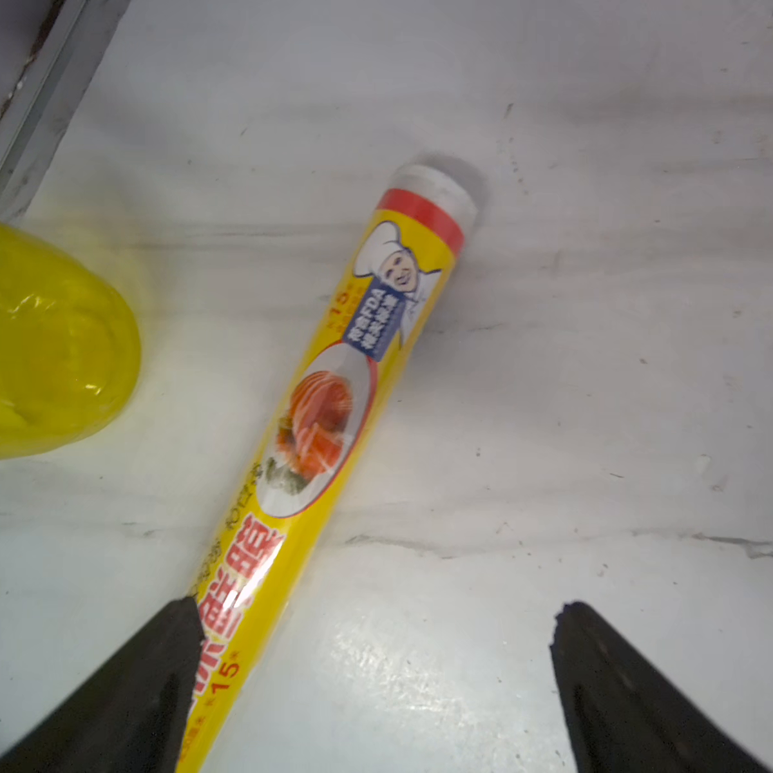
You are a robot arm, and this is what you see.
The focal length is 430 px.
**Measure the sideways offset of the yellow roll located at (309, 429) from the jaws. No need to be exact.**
left by 3 cm

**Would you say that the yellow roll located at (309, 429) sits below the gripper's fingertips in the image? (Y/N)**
N

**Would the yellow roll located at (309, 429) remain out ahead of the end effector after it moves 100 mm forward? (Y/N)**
N

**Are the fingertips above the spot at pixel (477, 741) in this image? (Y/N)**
Y

